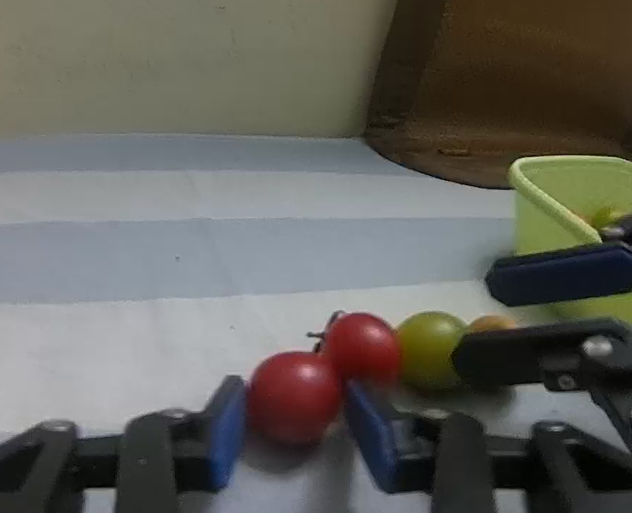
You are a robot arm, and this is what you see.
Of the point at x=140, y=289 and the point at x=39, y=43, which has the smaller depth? the point at x=140, y=289
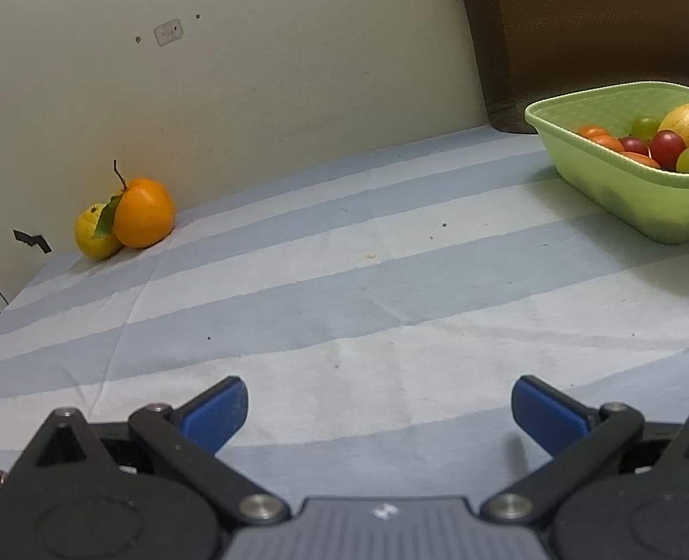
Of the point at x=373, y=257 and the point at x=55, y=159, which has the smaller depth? the point at x=373, y=257
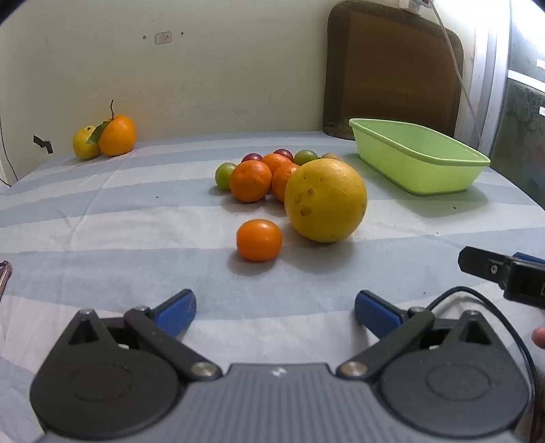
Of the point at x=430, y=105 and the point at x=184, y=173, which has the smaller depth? the point at x=184, y=173
